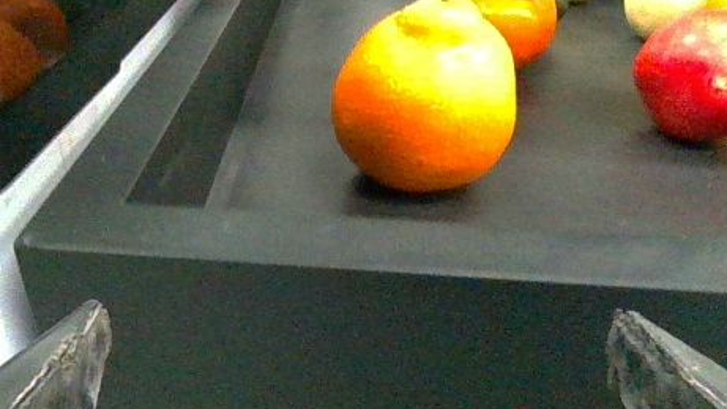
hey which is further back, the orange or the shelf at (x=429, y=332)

the orange

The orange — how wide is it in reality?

0.093 metres

